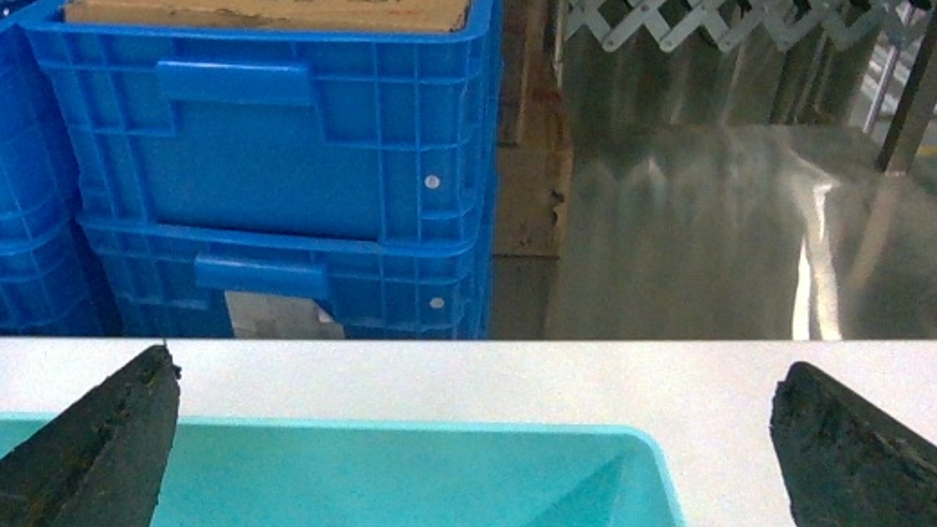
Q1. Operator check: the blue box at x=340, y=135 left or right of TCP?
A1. I'm going with left.

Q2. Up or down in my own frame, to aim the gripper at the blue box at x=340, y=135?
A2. It's down in the gripper's frame.

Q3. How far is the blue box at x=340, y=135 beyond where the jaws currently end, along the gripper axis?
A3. 0.377 m or so.

